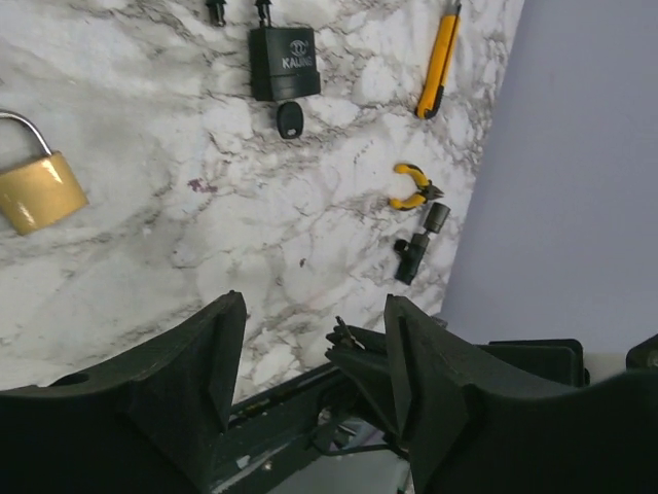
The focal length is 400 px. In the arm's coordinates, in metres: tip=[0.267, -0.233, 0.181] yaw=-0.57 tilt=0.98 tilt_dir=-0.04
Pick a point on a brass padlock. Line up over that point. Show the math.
Brass padlock: pixel (42, 192)
Where the gripper would land: (102, 211)
Error right in the picture ~ -0.032 m
Error up in the picture ~ 0.021 m
Picture right, in the arm's axes = (cos(yaw), sin(yaw)) = (cos(-0.57), sin(-0.57)) = (0.842, -0.540)
Picture up, in the arm's axes = (-sin(yaw), cos(yaw)) = (0.540, 0.842)
Move = error right * picture right + error up * picture up = -0.032 * (0.842, -0.540) + 0.021 * (0.540, 0.842) = (-0.016, 0.035) m
New position = tip + move = (0.267, -0.233) + (-0.016, 0.035) = (0.251, -0.198) m
Distance to move = sqrt((-0.016)**2 + 0.035**2) = 0.038 m
Lined up already (within 0.02 m)? 0.038 >= 0.02, so no
